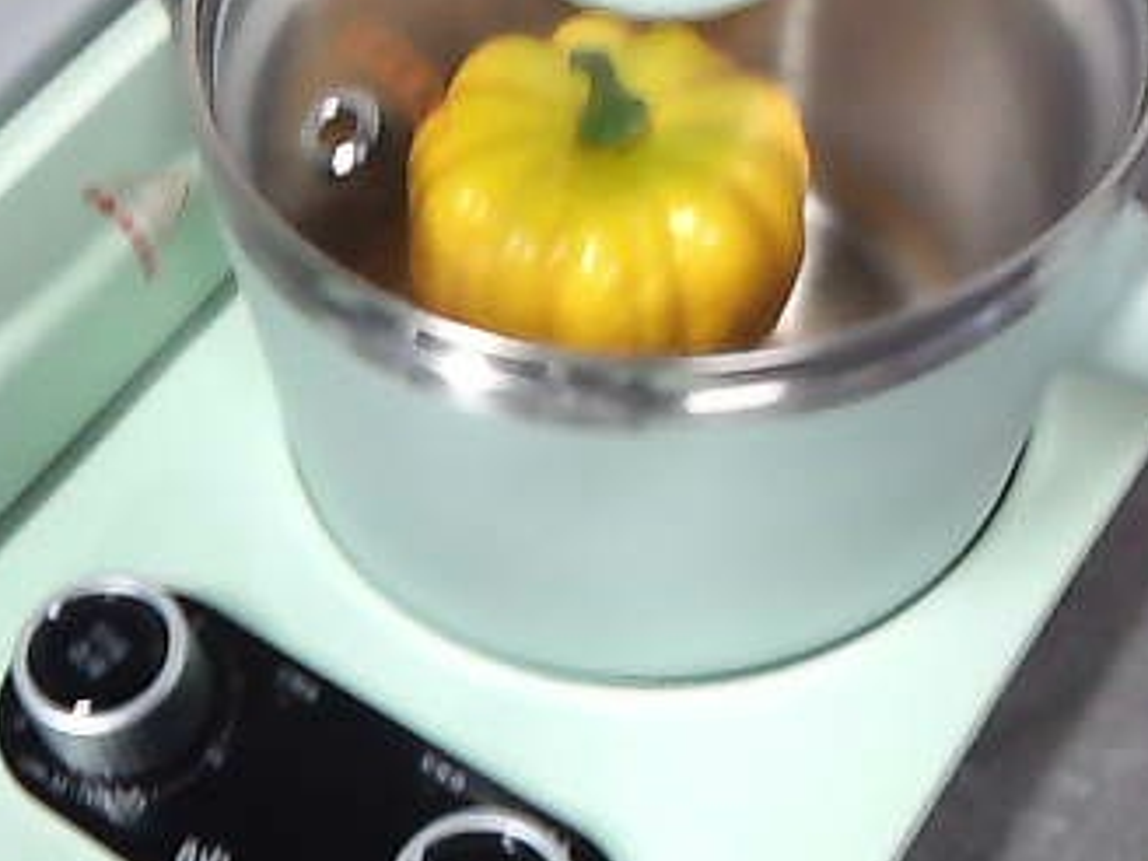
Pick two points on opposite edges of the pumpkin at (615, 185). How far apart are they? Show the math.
Physical size ≈ 7.4 cm
Endpoints: (407, 173), (802, 196)
Size in pixels = √((802 − 407)² + (196 − 173)²) = 396 px
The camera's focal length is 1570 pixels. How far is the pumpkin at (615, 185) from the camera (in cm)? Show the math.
Depth = focal length × physical size / size in pixels = 1570 × 7.4 / 396 = 29.3 cm
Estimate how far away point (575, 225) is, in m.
0.29
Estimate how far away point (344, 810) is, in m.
0.29
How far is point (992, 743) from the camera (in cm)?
34.8
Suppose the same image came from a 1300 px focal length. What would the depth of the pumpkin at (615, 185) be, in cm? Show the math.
Depth = focal length × physical size / size in pixels = 1300 × 7.4 / 396 = 24.3 cm
